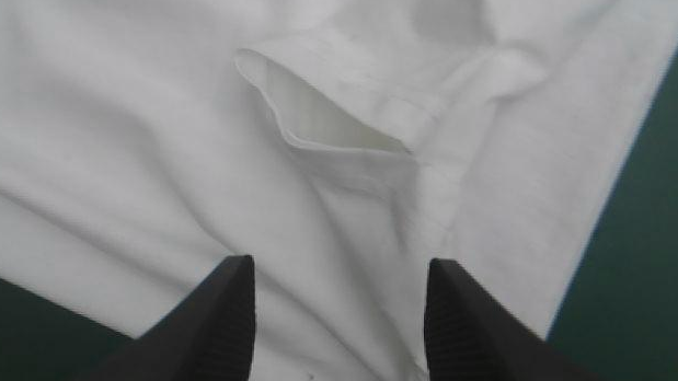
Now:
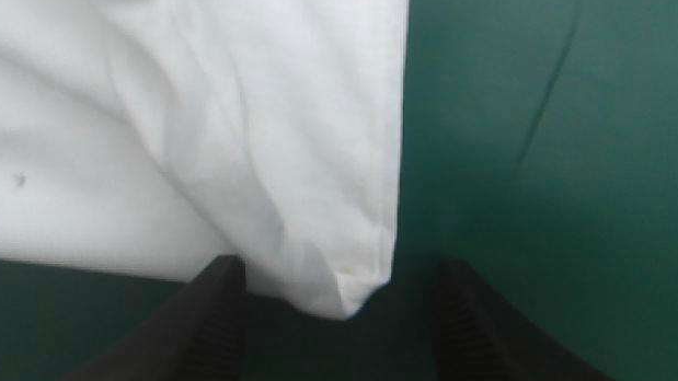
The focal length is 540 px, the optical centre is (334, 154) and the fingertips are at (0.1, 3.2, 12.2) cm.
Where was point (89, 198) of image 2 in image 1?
out of view
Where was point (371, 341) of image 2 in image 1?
out of view
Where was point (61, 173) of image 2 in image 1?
[333, 380]
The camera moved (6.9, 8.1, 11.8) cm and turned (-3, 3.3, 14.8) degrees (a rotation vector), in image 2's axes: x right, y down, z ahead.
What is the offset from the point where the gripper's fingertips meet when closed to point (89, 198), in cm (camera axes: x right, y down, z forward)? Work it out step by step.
Match in image 1: out of view, so can't triangulate
Estimated depth: about 12.6 cm
Right of the camera = (x - centre x) * depth / focal length = (89 - 334) * 12.6 / 540 = -5.7 cm
Down from the camera = (y - centre y) * depth / focal length = (198 - 154) * 12.6 / 540 = 1.0 cm
From the fingertips = (right, down, depth) - fingertips = (-5.7, 1.0, 12.6) - (0.1, 3.2, 12.2) = (-5.8, -2.2, 0.4) cm
Between the fingers? no
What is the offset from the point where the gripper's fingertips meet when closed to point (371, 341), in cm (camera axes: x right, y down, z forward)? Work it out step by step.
Match in image 1: out of view, so can't triangulate
Estimated depth: about 13.2 cm
Right of the camera = (x - centre x) * depth / focal length = (371 - 334) * 13.2 / 540 = 0.9 cm
Down from the camera = (y - centre y) * depth / focal length = (341 - 154) * 13.2 / 540 = 4.6 cm
From the fingertips = (right, down, depth) - fingertips = (0.9, 4.6, 13.2) - (0.1, 3.2, 12.2) = (0.8, 1.4, 1.0) cm
Between the fingers? maybe
